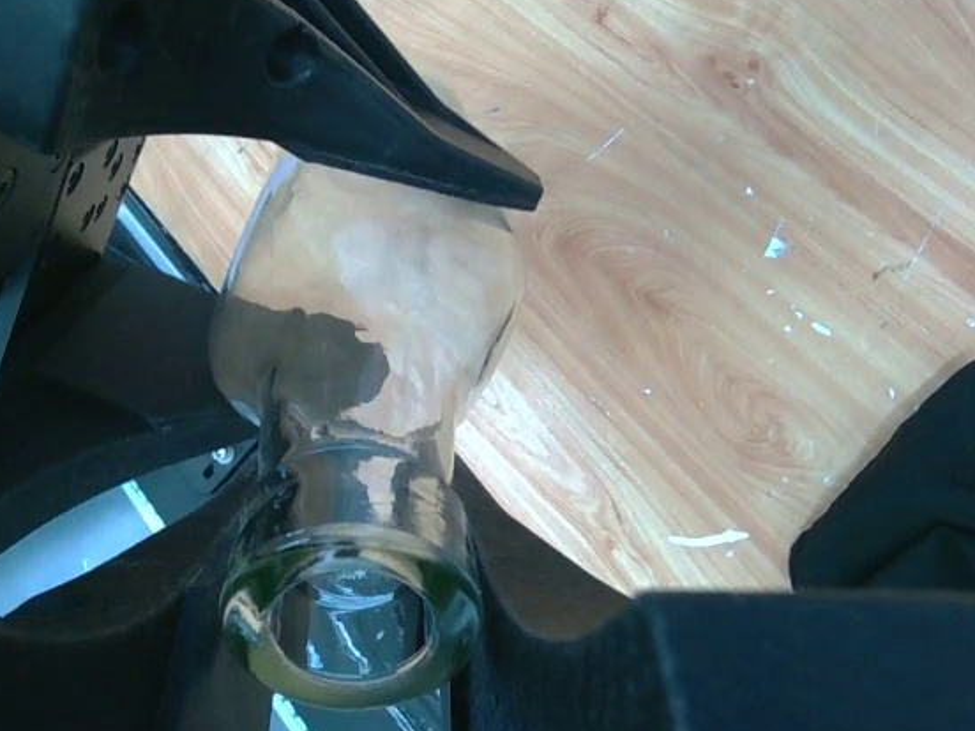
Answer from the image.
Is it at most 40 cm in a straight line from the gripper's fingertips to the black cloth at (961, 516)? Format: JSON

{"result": true}

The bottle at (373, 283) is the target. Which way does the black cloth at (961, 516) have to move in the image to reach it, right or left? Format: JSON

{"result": "left"}

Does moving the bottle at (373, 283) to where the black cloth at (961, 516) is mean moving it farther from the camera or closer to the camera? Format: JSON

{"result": "farther"}

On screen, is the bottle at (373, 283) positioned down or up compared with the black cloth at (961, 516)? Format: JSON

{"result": "up"}

